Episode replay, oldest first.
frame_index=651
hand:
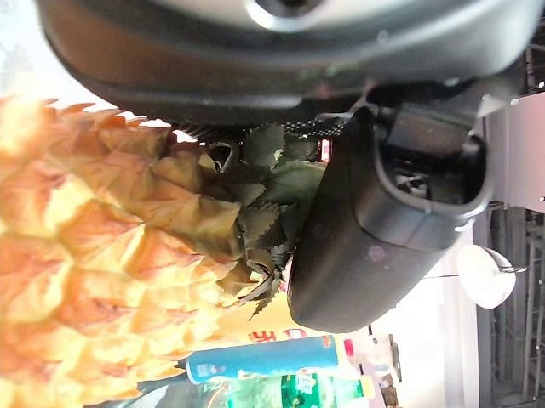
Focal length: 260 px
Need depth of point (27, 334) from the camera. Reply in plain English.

The range from the camera to point (27, 334) is 6 centimeters.

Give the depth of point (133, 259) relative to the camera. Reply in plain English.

From where the picture was taken, point (133, 259) is about 7 centimeters away.

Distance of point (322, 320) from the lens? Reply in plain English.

The scene depth at point (322, 320) is 8 centimeters.

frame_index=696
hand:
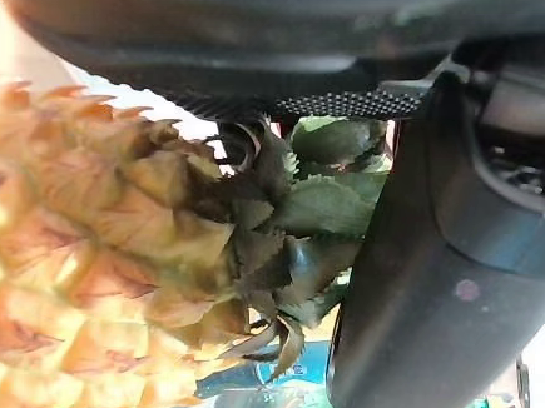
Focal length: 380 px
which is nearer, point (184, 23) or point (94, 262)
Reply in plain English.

In this photo, of point (184, 23) and point (94, 262), the one closer to the camera is point (184, 23).

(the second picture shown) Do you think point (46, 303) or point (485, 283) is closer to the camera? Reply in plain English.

Looking at point (46, 303) and point (485, 283), what sits nearer the lens is point (485, 283).

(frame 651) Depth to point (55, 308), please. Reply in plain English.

Point (55, 308) has a depth from the camera of 7 centimeters.

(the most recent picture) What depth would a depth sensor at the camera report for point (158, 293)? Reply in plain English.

Point (158, 293) sits 8 centimeters from the camera.

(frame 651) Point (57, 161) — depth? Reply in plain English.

The distance between the lens and point (57, 161) is 7 centimeters.

